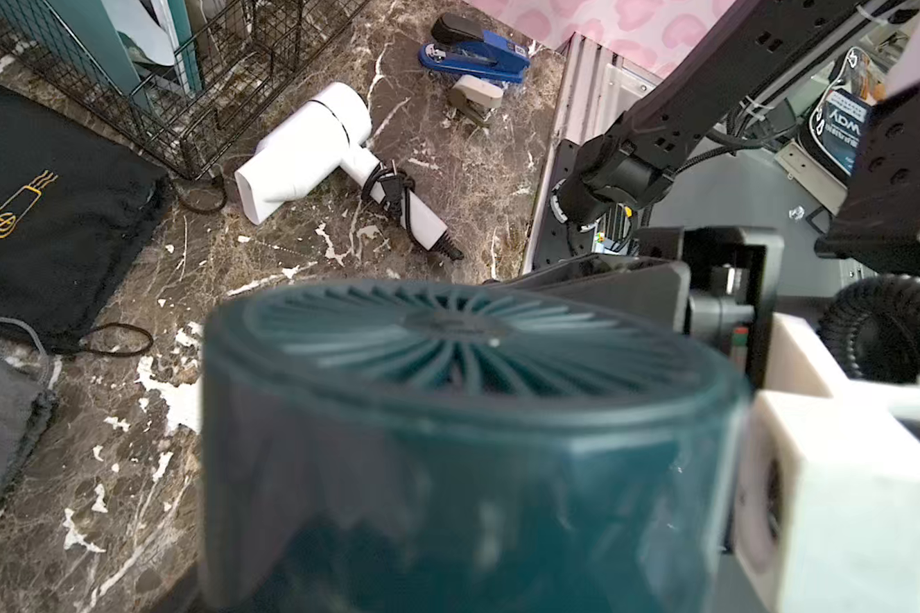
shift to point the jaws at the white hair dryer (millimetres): left 96, up 9
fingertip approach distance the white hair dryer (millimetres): 415
